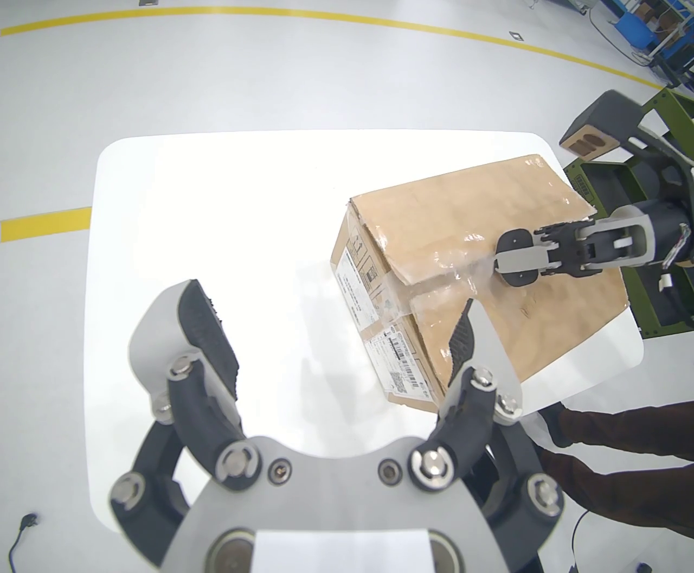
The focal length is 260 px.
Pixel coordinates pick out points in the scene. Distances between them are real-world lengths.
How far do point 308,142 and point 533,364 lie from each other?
1.668 feet

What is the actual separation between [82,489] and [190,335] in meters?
1.111

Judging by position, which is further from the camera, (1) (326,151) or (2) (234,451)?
(1) (326,151)

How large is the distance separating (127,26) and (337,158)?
6.527 ft

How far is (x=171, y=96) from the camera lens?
1.234 metres

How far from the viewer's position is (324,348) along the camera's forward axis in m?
0.378

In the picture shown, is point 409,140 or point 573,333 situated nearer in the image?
point 573,333

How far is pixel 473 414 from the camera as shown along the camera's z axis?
7.2 cm

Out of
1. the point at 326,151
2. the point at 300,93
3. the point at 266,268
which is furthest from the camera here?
the point at 300,93

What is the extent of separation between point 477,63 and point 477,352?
2745 mm

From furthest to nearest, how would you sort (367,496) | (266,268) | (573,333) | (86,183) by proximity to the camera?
(86,183)
(266,268)
(573,333)
(367,496)

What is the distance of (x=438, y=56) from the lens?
1813 mm

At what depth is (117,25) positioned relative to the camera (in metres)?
1.333

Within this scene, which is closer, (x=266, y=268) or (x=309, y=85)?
(x=266, y=268)

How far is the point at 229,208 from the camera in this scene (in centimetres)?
42.5

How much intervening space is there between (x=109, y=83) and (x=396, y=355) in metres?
1.896

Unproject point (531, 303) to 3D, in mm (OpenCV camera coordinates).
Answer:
(210, 14, 271)

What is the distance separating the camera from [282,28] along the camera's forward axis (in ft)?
5.155

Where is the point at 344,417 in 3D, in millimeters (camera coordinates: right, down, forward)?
(11, 176, 352)

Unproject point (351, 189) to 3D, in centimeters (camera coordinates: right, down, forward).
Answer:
(2.9, -18.8, 48.1)

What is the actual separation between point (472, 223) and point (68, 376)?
121.1 centimetres

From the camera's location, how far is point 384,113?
58.61 inches

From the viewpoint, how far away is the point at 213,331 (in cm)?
10.1
